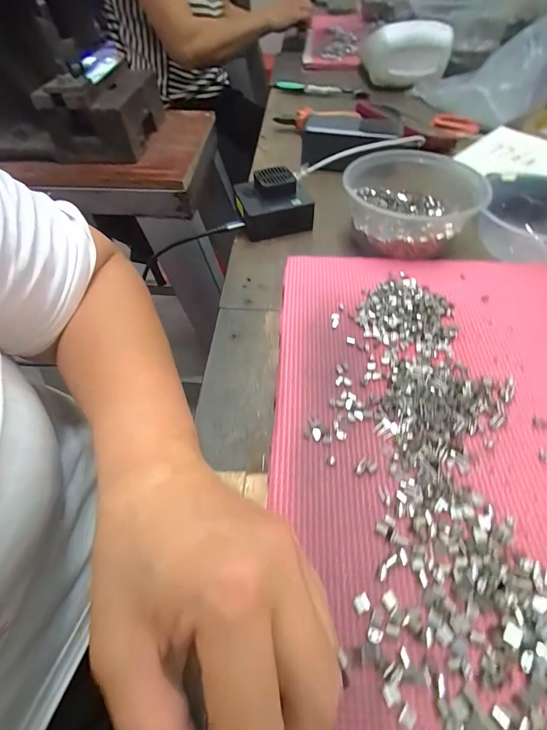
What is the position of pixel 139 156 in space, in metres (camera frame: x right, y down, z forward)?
(-0.228, -0.354, 0.586)

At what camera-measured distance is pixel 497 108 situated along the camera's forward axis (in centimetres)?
58.2

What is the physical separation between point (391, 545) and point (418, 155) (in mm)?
390

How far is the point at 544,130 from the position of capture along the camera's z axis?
20.95 inches

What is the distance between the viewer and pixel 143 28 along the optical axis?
0.817 m

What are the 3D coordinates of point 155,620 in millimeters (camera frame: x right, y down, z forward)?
(-39, 84, 113)

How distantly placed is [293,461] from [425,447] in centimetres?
8.6

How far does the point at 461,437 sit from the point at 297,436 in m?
0.108

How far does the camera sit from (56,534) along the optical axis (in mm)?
234

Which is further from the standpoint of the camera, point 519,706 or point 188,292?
point 188,292

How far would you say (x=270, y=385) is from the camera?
278 mm

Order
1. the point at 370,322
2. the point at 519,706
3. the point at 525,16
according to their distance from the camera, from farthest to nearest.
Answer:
the point at 525,16
the point at 370,322
the point at 519,706

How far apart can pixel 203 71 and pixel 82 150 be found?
54.2 centimetres

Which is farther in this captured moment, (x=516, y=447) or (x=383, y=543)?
(x=516, y=447)

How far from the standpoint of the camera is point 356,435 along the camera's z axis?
233mm

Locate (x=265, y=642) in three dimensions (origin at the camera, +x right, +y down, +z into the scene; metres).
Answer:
(-0.002, 0.084, 0.105)

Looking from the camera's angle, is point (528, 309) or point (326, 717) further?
point (528, 309)

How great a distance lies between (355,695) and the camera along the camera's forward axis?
15.8cm

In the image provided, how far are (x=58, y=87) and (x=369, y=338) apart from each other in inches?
23.95

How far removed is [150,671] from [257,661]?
39mm

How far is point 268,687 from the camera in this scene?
0.330ft

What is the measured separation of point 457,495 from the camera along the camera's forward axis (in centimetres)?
20.8

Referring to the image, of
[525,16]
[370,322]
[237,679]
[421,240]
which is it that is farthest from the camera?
[525,16]
